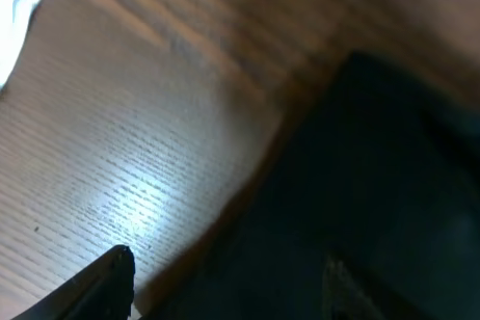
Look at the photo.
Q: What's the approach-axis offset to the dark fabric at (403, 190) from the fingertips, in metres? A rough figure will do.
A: 0.09
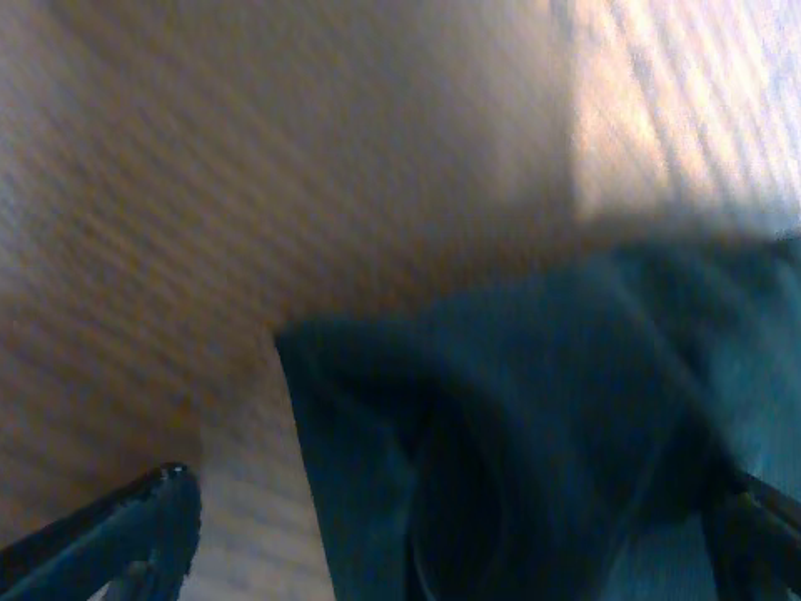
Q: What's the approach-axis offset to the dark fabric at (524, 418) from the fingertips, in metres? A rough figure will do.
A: 0.02
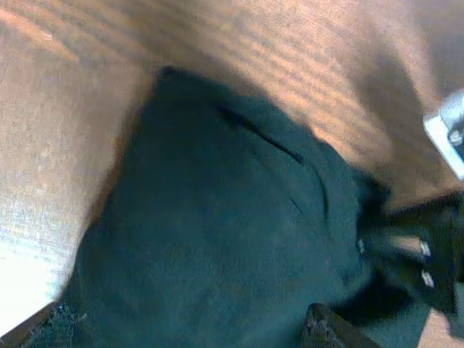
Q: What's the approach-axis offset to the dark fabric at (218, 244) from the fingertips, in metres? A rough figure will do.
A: 0.14
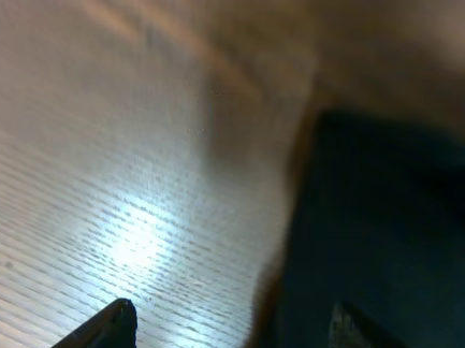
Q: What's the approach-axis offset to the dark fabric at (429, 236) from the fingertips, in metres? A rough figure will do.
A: 0.08
